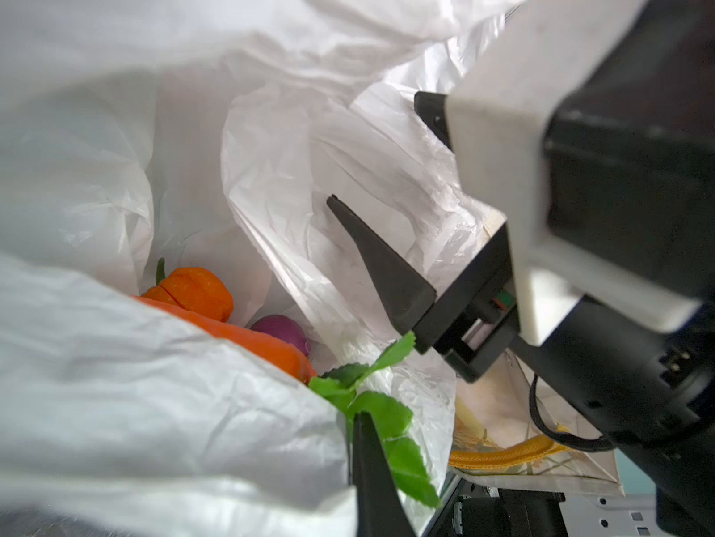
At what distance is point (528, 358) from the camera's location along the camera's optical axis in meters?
0.130

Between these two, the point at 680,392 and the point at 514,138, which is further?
the point at 680,392

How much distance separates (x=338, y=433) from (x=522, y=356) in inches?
3.47

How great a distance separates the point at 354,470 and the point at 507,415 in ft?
1.038

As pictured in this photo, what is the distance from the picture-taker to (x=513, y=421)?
0.328 metres

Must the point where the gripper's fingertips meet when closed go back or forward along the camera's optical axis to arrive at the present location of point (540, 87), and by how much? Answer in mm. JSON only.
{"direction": "back", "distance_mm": 52}

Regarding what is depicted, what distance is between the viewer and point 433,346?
4.79 inches

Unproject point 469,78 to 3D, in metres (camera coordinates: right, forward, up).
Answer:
(0.018, 0.049, 0.029)

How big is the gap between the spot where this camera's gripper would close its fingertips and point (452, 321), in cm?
5.3

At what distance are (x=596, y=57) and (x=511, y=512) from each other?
0.491 m

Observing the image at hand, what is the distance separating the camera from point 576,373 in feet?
0.384

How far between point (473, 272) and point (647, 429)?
0.257 ft

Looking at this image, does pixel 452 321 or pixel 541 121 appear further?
pixel 452 321

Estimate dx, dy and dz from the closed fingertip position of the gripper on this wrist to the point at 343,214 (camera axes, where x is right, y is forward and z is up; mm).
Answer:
(-2, 36, 70)

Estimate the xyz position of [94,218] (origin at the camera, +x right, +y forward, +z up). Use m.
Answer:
(-0.125, 0.137, 0.022)

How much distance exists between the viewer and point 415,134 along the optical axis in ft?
0.561

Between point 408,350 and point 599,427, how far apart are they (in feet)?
0.283

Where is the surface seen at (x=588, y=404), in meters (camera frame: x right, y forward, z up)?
(0.090, 0.122, -0.049)

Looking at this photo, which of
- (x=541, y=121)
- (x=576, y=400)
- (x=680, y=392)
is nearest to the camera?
(x=541, y=121)

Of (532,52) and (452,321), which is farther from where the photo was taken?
(452,321)

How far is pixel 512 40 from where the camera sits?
0.048m

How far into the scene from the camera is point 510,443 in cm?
34.1

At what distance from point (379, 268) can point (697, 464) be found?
0.400 feet

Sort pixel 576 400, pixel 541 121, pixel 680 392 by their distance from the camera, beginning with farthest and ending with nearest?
pixel 576 400
pixel 680 392
pixel 541 121

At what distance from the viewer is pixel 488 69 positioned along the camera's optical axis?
4.8cm

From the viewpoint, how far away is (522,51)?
4.7 centimetres
